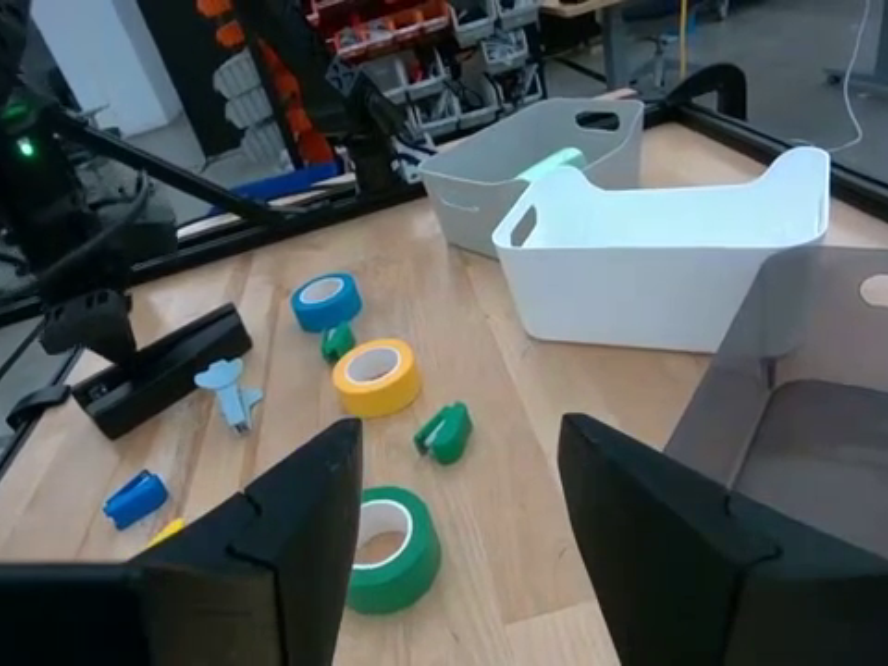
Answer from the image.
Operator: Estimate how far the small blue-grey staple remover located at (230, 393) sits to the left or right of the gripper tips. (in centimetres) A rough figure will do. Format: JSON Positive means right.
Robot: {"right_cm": -14}
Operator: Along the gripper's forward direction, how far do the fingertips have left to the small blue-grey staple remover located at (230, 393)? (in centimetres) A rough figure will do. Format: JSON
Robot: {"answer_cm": 30}
